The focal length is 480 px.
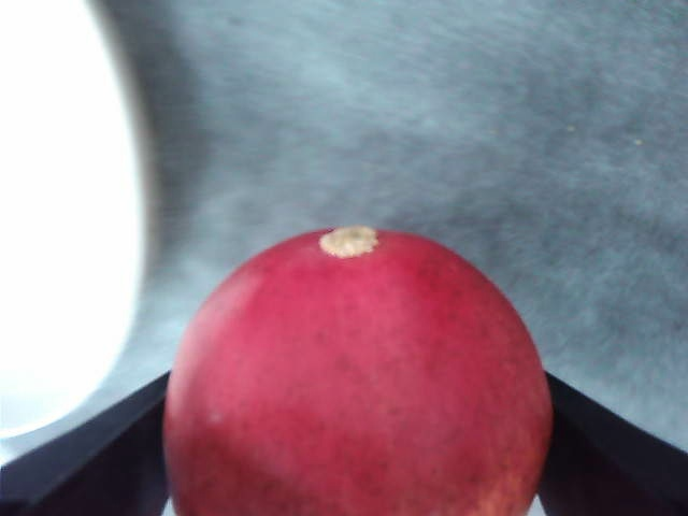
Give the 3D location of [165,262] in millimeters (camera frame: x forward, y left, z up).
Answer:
(164, 63, -2)

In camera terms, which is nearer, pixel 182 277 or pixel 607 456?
pixel 607 456

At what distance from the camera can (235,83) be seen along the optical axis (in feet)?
0.463

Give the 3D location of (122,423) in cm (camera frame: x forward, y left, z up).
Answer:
(9.0, 4.3, -3.1)

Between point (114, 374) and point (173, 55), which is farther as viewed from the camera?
point (114, 374)

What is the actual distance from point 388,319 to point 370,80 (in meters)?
0.078

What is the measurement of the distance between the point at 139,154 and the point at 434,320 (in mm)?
101

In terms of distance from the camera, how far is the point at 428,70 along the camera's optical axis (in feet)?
0.412

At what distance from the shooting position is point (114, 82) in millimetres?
133

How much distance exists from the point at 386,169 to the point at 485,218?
0.030 m

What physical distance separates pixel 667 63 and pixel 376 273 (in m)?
0.086

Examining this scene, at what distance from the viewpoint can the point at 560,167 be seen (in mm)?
122

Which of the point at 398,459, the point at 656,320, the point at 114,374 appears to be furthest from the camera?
the point at 114,374

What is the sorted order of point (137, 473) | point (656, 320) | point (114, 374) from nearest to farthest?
point (137, 473), point (656, 320), point (114, 374)

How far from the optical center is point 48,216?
16.4 cm

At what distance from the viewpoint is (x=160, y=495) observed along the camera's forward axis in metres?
0.099

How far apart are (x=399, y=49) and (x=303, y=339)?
0.279ft

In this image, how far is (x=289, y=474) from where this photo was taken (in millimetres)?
68

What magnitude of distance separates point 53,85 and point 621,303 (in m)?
0.175

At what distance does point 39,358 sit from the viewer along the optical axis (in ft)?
0.590

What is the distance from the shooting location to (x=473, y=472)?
0.070 meters

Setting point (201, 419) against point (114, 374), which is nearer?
point (201, 419)

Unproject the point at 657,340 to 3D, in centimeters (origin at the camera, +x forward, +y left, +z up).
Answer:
(12.6, -7.8, -2.2)
